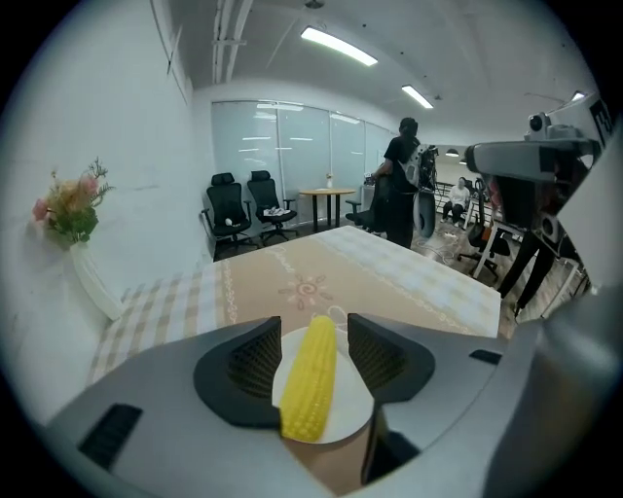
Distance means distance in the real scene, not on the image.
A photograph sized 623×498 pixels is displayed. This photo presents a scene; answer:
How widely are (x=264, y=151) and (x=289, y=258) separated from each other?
2328mm

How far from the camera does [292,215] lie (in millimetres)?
2124

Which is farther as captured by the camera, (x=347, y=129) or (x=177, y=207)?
(x=347, y=129)

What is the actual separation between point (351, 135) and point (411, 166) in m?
2.354

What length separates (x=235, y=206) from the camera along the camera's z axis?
1.927m

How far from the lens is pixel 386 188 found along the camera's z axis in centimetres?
130.3

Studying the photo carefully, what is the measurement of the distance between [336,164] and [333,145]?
1.282ft

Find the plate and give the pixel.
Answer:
(353, 407)

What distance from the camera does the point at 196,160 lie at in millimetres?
1544

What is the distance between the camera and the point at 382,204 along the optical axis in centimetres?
141.1

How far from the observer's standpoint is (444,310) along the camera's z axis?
21.4cm

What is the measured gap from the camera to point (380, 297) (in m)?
0.272

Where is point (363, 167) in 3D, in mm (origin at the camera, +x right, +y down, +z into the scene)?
(1209, -1861, 3095)

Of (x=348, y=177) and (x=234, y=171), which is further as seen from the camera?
(x=348, y=177)

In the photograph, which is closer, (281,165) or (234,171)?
(234,171)

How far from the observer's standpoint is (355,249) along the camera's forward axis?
17.85 inches

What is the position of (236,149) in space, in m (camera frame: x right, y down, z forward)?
(-1.116, -1.455, 1.808)

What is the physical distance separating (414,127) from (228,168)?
7.674 ft
